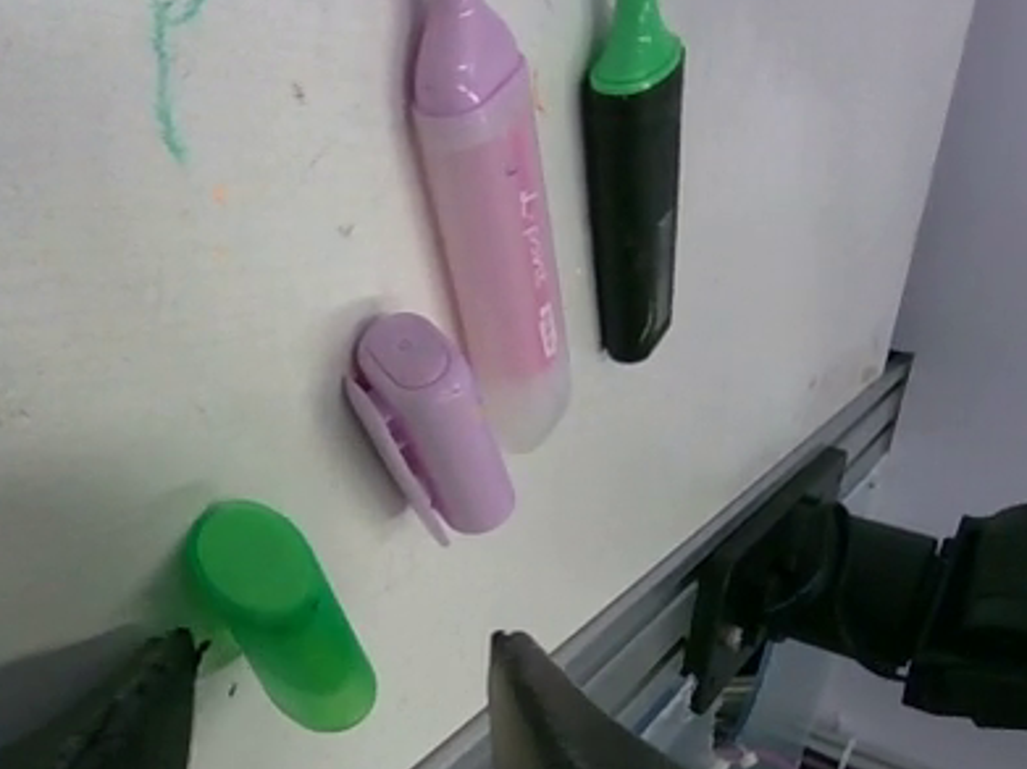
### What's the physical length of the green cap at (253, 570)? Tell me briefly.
My estimate is 40 mm.

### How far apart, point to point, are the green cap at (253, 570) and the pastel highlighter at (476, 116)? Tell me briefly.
About 81 mm.

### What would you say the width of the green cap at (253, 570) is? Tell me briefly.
I'd put it at 15 mm.

